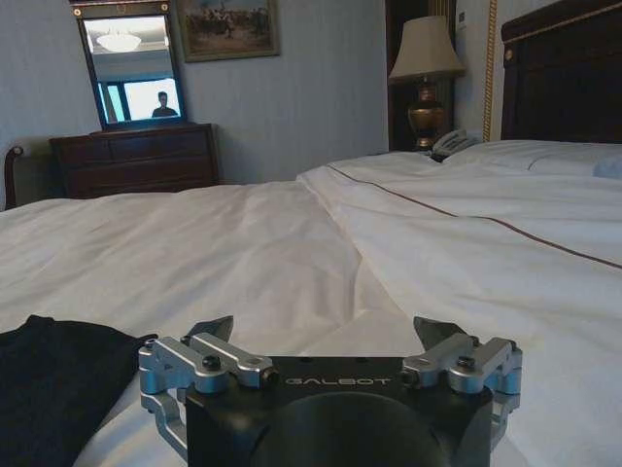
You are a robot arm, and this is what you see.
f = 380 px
Where along the depth axis is point (470, 299), counting from the camera?
0.39 meters
Checking: how far is point (112, 231) from point (145, 180)?
2.12 meters
What's the distance to point (70, 179) from the camera position?
2.80 meters
How far back from the lens is point (583, 131)?
1.41 meters
Tell me the distance between point (545, 83) and point (70, 179).
3.01 meters
Tell me how far into the scene point (112, 231) sits, measured from the camera.
0.94 meters
